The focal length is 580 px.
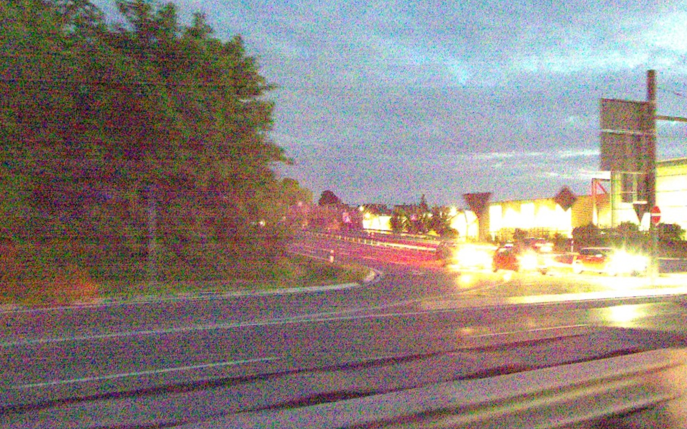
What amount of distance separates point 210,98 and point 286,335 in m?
16.3

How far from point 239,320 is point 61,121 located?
15201 millimetres

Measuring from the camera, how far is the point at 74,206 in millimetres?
23997

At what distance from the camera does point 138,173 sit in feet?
71.4

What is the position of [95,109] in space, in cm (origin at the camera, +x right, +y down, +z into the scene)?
(-887, -361, 2193)

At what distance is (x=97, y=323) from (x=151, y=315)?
1.40 meters

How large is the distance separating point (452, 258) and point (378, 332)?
28.6 metres

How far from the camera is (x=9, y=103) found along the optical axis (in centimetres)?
2079

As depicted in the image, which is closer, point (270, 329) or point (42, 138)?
point (270, 329)

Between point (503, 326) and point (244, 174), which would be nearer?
point (503, 326)

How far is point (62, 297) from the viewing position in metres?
18.4

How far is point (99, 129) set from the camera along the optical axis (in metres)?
21.9

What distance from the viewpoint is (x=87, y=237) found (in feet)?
71.9

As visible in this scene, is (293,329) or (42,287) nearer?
(293,329)

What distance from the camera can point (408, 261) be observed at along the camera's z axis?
44.5m

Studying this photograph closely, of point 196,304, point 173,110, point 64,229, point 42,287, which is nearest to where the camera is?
point 196,304

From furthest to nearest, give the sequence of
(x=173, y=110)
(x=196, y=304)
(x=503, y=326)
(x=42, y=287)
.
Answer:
(x=173, y=110)
(x=42, y=287)
(x=196, y=304)
(x=503, y=326)

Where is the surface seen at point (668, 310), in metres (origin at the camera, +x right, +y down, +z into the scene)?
(7.16, 2.05, 12.27)

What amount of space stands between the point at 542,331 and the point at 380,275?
881 inches

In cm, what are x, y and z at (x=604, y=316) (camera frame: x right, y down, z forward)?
(528, 198, 1134)

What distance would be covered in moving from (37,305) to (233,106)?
1275 centimetres

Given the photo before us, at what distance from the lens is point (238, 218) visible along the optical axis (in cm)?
2449

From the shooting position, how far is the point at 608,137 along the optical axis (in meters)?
18.6
